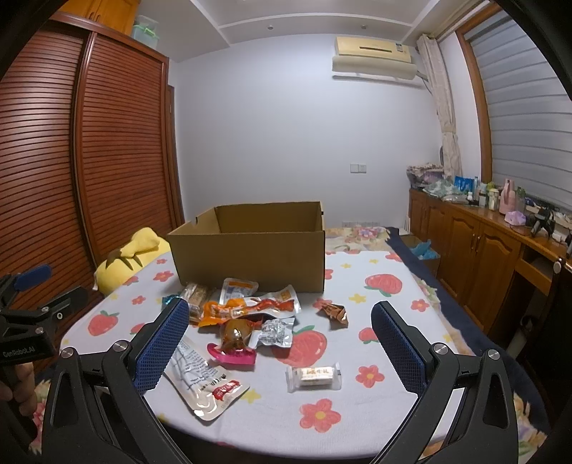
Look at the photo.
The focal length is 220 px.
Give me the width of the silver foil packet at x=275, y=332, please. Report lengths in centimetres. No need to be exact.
It measures about 6 cm.
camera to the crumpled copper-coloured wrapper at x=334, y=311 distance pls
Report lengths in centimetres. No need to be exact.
It's 31 cm away.
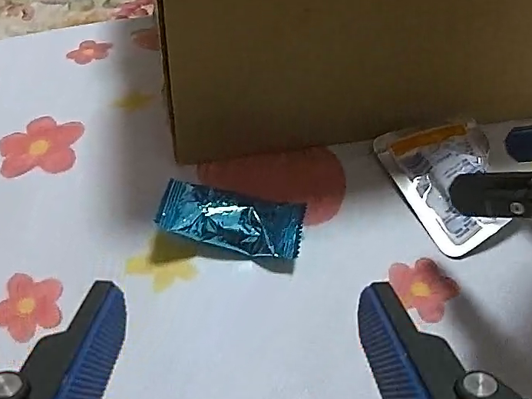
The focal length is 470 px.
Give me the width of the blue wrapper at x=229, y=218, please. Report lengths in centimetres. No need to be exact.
It measures about 3 cm.
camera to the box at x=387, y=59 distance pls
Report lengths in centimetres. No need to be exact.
It's 22 cm away.
